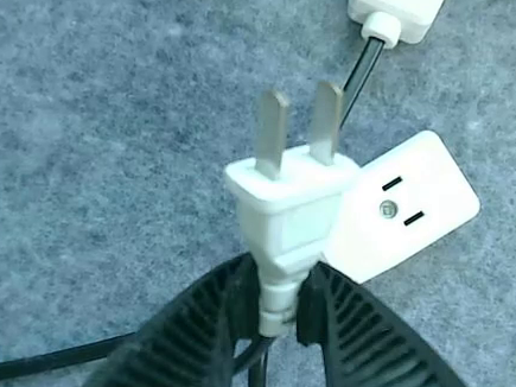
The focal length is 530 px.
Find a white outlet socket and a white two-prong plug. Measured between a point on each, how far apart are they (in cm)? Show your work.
White outlet socket: pixel (403, 205), depth ≈ 15.3 cm
White two-prong plug: pixel (288, 201), depth ≈ 9.8 cm
Difference in the image plane ≈ 3.0 cm
Depth difference = 15.3 - 9.8 = 5.5 cm
Straight-line distance = sqrt(difference in the image plane^2 + depth difference^2) = sqrt(3.0^2 + 5.5^2) = 6.3 cm
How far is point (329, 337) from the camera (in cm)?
9.8
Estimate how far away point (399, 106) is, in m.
0.18
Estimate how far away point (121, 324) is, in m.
0.16
